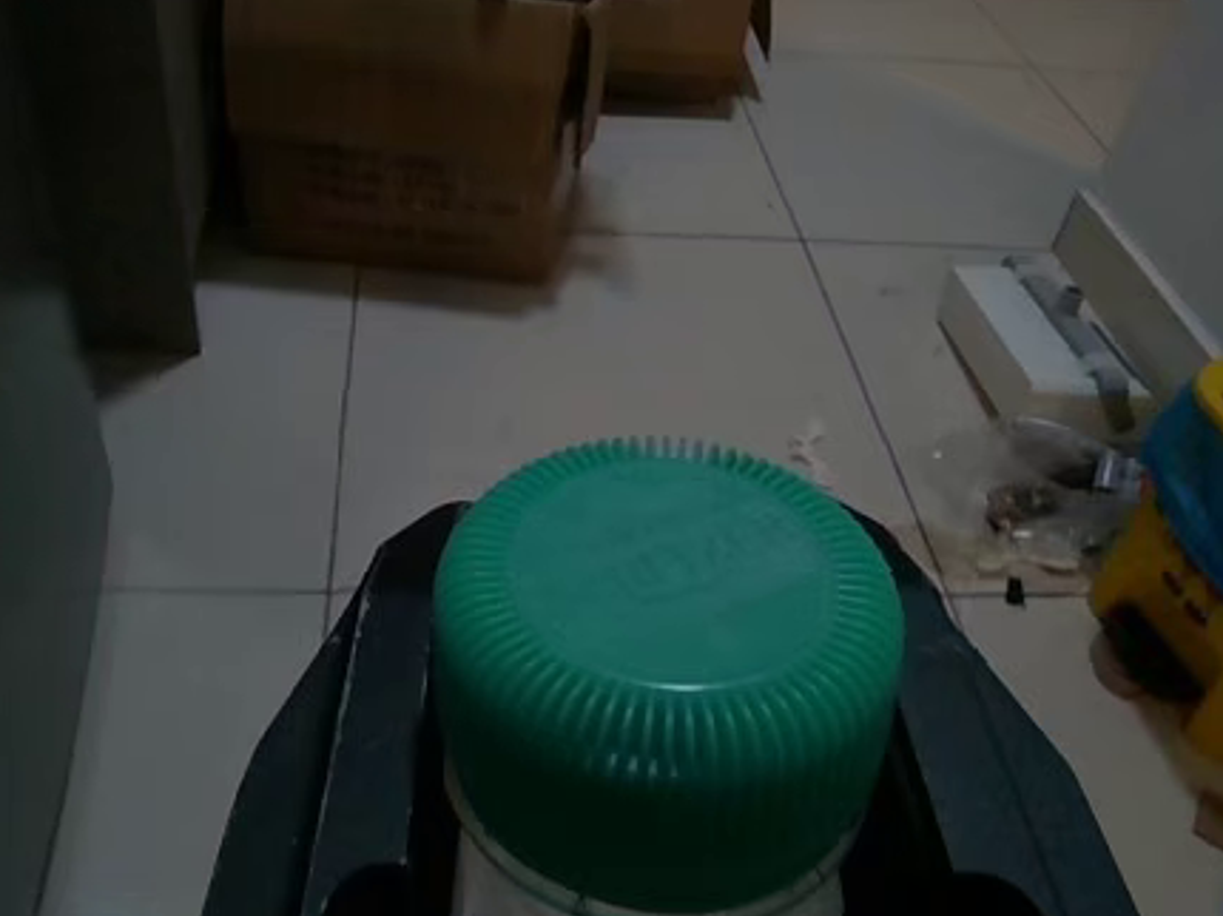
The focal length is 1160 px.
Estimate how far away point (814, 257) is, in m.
1.382
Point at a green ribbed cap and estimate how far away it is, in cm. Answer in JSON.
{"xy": [669, 630], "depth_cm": 6.4}
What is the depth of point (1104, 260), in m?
1.320
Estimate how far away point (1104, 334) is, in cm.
128.1
